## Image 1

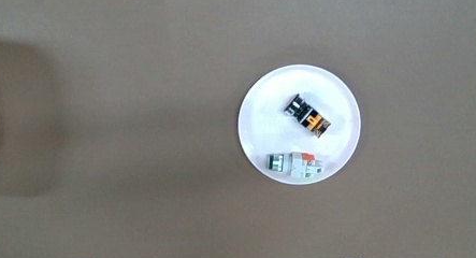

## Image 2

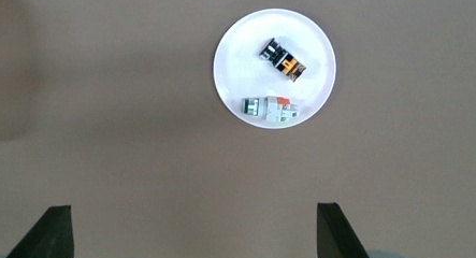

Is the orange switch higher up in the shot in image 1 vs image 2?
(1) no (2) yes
1
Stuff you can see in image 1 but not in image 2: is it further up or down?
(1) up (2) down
1
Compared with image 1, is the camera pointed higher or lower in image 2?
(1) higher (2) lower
2
